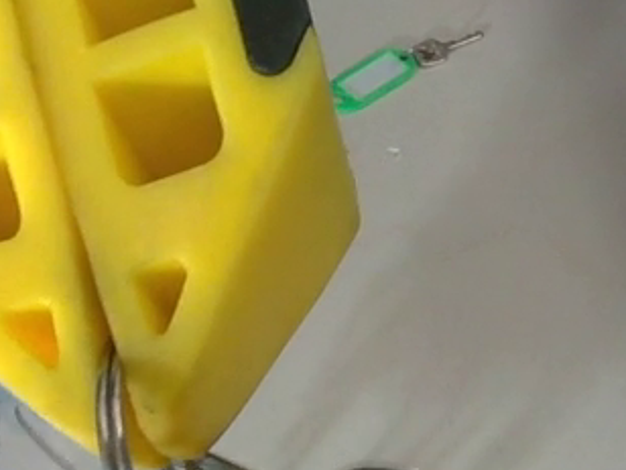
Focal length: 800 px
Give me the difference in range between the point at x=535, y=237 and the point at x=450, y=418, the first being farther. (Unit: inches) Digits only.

1.8

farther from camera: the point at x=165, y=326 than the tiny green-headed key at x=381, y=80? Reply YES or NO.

NO.

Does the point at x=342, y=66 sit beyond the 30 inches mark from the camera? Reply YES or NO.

NO.

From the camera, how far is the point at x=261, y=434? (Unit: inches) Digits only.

11.1

